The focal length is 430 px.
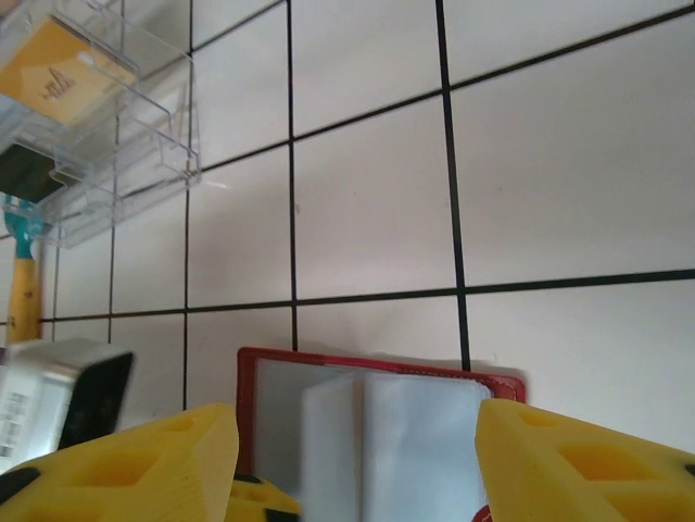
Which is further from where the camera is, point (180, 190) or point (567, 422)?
point (180, 190)

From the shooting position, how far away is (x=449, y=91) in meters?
0.211

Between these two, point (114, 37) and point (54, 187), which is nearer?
point (54, 187)

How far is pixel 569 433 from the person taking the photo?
72 millimetres

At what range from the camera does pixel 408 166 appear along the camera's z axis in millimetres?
219

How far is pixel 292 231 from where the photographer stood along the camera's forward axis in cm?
25.7

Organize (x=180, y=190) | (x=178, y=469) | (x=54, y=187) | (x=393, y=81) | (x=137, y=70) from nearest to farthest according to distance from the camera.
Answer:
(x=178, y=469), (x=393, y=81), (x=137, y=70), (x=180, y=190), (x=54, y=187)

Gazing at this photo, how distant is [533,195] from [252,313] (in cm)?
17.4

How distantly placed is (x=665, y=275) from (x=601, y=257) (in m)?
0.022

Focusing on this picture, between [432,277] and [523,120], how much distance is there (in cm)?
8.2

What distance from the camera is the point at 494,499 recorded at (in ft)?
0.278

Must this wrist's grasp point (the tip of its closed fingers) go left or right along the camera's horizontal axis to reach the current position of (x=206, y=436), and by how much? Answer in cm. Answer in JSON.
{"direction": "left", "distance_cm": 2.7}

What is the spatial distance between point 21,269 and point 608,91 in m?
0.494

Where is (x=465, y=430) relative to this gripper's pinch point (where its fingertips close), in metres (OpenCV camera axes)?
(0.048, 0.036, 0.089)

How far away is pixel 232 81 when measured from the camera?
0.985 feet

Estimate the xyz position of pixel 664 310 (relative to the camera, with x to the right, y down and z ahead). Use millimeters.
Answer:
(117, 17, 156)

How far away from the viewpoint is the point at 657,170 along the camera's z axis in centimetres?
16.2

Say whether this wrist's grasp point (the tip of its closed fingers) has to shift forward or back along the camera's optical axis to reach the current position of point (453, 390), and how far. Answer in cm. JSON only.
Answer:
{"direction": "forward", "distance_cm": 9.4}

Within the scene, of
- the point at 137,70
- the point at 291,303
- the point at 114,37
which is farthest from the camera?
the point at 114,37

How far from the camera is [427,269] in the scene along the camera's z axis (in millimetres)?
209

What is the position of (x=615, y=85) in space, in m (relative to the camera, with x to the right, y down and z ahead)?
(0.109, -0.073, 0.172)

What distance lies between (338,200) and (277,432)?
137mm

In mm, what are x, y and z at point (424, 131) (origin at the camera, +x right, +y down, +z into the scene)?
(39, -68, 216)

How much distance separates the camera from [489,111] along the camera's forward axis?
0.199 metres

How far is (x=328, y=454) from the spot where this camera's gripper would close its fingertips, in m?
0.137

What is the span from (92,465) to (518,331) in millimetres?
162
